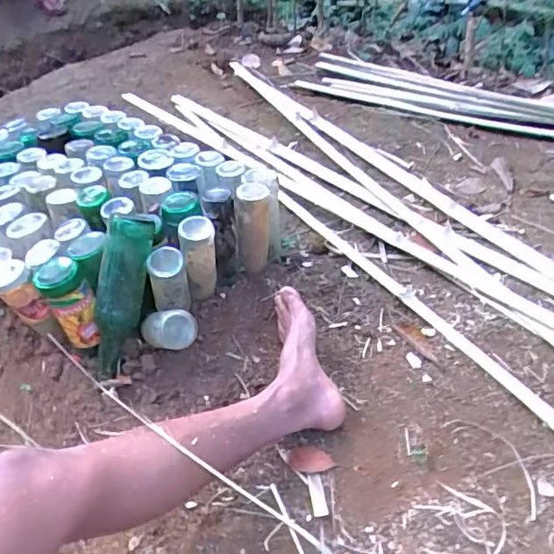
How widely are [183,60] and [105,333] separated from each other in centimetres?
156.5

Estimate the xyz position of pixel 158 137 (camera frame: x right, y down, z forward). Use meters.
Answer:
(-0.256, -0.301, 1.116)

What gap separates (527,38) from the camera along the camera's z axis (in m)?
2.253

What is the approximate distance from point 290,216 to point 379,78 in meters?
0.693

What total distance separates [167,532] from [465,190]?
0.976 metres

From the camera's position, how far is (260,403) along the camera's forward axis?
2.414 ft

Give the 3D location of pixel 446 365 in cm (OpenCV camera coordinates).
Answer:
(28.5, 15.0, 87.2)

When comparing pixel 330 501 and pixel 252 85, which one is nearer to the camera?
pixel 330 501

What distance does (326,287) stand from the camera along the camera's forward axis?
102.5 centimetres

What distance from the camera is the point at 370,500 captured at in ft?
2.389

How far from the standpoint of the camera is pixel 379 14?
257.5 cm

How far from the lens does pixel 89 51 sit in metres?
2.480

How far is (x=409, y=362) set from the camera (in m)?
0.881

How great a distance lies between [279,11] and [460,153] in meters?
1.608

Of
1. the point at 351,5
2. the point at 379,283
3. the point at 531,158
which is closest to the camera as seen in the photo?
the point at 379,283

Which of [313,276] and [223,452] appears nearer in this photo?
[223,452]

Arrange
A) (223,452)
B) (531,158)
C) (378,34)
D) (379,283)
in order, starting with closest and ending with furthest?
1. (223,452)
2. (379,283)
3. (531,158)
4. (378,34)

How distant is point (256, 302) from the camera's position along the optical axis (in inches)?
38.10

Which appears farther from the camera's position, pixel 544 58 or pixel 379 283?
pixel 544 58

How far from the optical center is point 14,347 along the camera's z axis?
3.120ft

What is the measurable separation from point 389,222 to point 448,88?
0.697 metres

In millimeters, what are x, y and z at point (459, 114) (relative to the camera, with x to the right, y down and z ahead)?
(532, -474, 1510)

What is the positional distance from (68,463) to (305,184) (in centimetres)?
87.2
